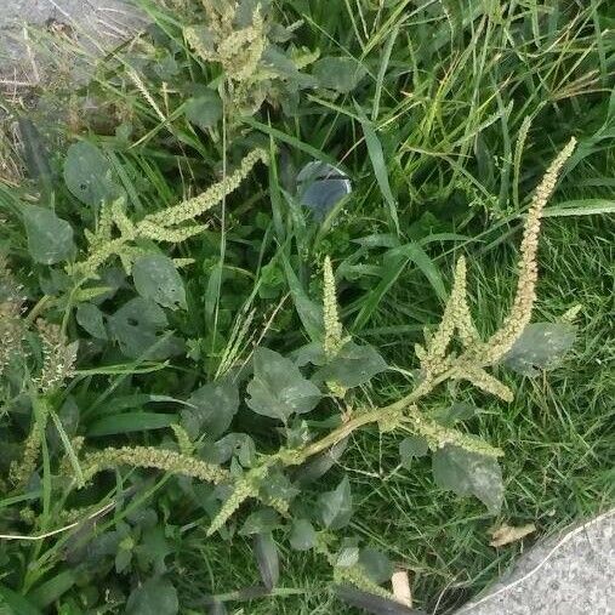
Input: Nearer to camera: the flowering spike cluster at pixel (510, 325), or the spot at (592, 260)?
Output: the flowering spike cluster at pixel (510, 325)
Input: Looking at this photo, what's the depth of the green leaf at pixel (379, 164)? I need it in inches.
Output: 37.9 in
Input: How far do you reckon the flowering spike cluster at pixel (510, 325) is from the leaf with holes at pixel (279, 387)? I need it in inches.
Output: 7.3 in
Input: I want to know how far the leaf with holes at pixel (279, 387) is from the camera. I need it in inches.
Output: 35.1 in
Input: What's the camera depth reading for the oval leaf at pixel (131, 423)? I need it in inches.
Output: 36.9 in
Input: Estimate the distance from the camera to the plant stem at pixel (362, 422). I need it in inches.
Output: 34.5 in
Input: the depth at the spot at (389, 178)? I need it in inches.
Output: 39.0 in
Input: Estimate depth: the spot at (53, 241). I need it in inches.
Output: 35.3 in
